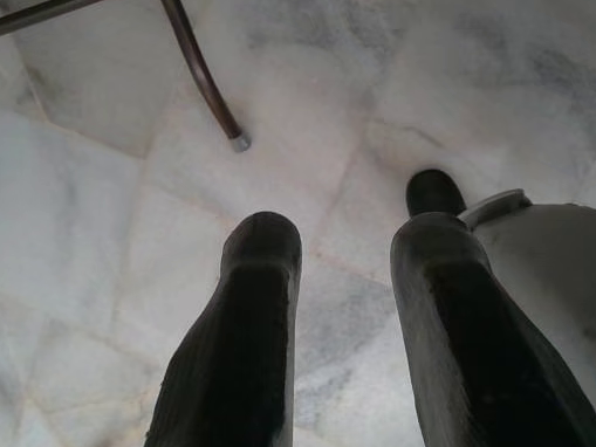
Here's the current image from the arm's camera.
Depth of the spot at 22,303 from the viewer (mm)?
about 714mm
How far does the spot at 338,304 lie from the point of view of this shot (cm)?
about 62.8cm
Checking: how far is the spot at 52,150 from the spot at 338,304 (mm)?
about 449mm
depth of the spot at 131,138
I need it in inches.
about 25.6in
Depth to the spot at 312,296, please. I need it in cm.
about 63.4cm
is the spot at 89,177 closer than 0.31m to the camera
no
